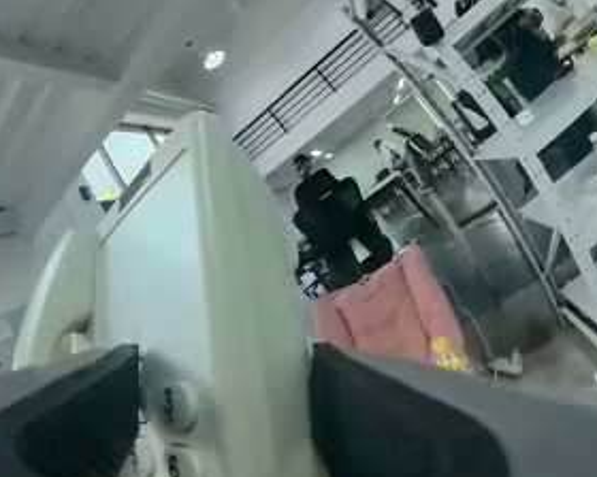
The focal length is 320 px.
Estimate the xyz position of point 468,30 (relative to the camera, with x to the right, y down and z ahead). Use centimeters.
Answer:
(55.7, -60.9, 85.9)

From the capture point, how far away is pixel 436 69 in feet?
3.56

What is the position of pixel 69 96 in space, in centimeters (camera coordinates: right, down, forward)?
(-155.2, -96.1, 170.1)

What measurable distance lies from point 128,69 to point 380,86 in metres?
6.09

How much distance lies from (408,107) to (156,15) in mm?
6292

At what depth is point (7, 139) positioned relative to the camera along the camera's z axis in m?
1.58

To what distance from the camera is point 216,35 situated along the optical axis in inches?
227.52

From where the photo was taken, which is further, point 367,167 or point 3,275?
point 367,167

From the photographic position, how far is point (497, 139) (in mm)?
1288

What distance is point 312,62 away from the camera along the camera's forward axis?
6.50 metres

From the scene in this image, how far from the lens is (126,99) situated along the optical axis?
1.82 m

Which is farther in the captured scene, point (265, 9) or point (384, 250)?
point (265, 9)

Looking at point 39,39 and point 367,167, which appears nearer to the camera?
point 39,39

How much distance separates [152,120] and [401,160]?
4.90 meters

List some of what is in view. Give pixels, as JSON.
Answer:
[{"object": "number keys", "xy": [188, 473]}]

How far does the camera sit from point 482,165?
142.8cm

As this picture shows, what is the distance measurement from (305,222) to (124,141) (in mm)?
4711

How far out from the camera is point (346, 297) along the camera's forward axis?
1.63 metres
